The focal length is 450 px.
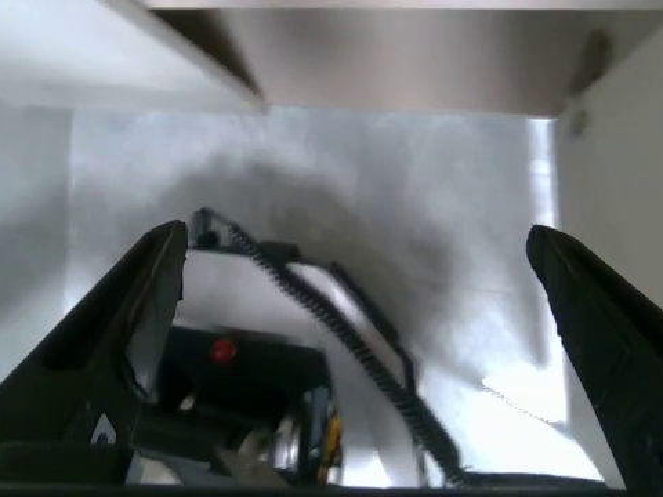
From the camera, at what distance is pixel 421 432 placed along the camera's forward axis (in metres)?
0.52

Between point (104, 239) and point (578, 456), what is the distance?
900 mm

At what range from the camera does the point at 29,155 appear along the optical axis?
786 millimetres

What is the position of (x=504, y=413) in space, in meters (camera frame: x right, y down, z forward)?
(0.275, 0.262, 0.722)

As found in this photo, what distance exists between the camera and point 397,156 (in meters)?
0.73

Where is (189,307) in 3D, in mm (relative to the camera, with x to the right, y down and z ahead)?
(-176, 74, 566)

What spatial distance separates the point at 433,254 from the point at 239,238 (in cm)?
32.8

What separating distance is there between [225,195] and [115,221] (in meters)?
0.23

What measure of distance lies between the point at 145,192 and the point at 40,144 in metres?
0.20

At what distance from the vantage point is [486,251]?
70.8 centimetres

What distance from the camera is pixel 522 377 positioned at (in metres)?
0.71

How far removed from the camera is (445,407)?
0.74 metres

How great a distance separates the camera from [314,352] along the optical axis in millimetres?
534

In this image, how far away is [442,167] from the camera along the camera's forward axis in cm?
71.5

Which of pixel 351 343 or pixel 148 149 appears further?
pixel 148 149

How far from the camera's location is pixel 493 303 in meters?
0.71

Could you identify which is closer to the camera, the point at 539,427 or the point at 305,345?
the point at 305,345

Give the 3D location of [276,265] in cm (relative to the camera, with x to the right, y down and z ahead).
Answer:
(-6.3, 2.0, 52.3)

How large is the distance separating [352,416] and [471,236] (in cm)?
34.2

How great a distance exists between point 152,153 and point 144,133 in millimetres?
41
